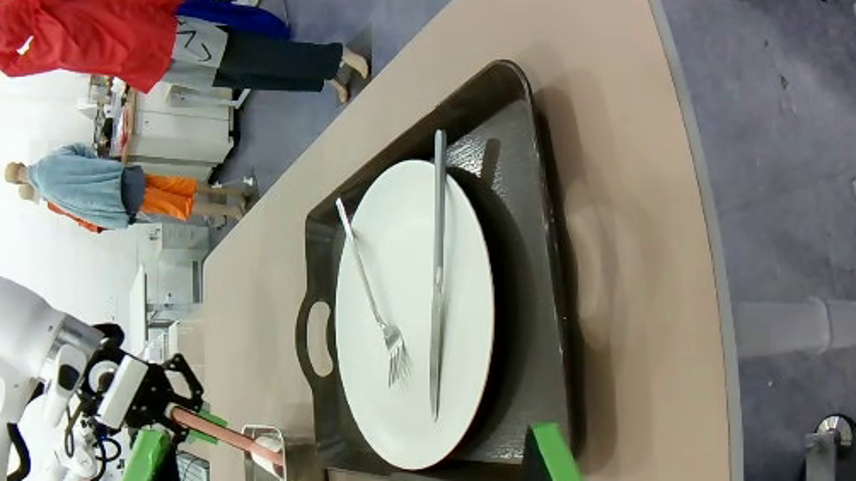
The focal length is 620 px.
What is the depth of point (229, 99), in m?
3.946
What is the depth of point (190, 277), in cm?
416.5
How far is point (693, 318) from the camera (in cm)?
29.2
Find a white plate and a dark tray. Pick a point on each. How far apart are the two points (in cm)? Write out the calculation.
White plate: pixel (473, 335), depth ≈ 43.6 cm
Dark tray: pixel (539, 200), depth ≈ 40.0 cm
Gap across the image ≈ 10.1 cm
Depth gap = 43.6 − 40.0 = 3.6 cm
Distance = √(gap across the image² + depth gap²) = √(10.1² + 3.6²) = 10.7 cm
